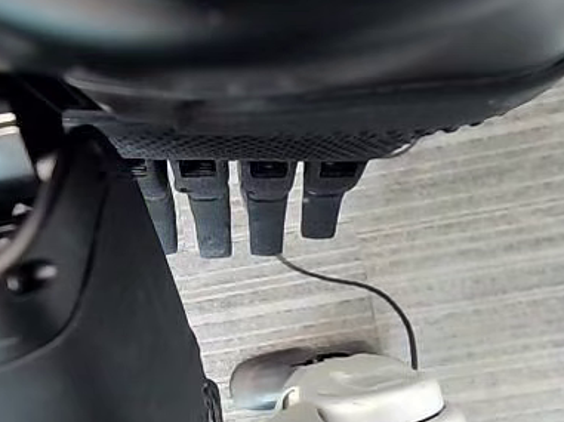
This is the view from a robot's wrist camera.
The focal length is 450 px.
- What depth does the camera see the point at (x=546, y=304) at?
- about 60.5 centimetres
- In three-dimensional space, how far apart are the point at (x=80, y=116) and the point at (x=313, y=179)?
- about 8.1 centimetres
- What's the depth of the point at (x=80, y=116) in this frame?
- about 6.2 centimetres
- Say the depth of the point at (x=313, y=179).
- about 13.4 centimetres
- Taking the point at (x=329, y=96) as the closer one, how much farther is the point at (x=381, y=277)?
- about 55.6 centimetres
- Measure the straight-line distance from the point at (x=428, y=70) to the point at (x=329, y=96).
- about 1.4 centimetres
